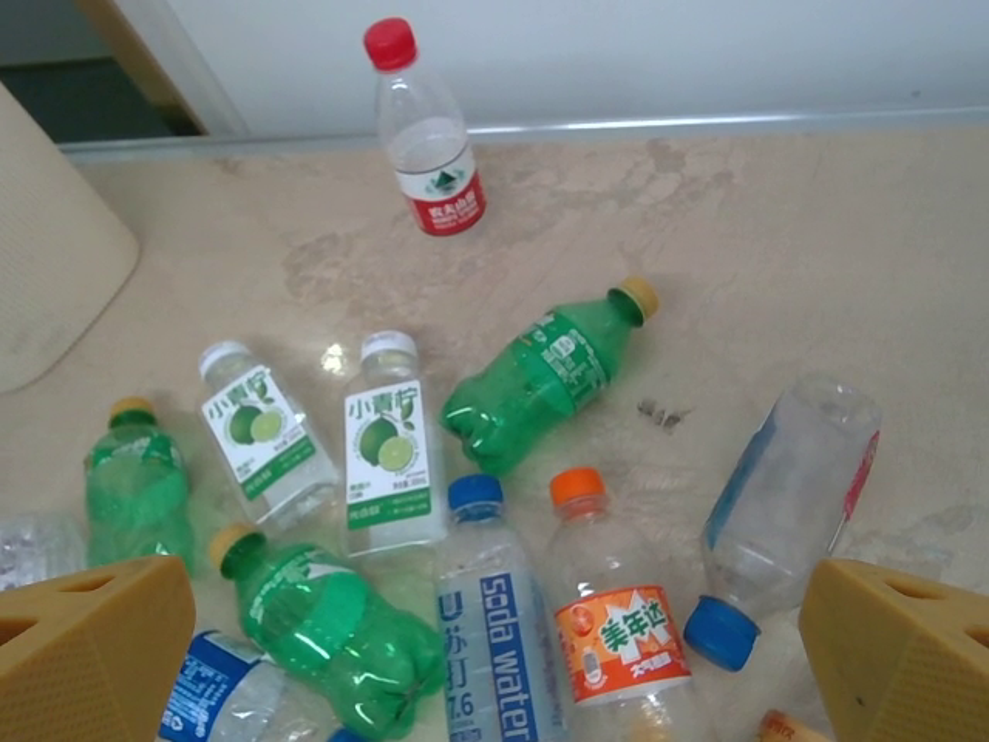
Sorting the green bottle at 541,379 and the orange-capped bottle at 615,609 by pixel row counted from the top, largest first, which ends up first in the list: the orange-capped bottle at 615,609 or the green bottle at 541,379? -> the orange-capped bottle
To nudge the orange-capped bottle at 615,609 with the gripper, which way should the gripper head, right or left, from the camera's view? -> right
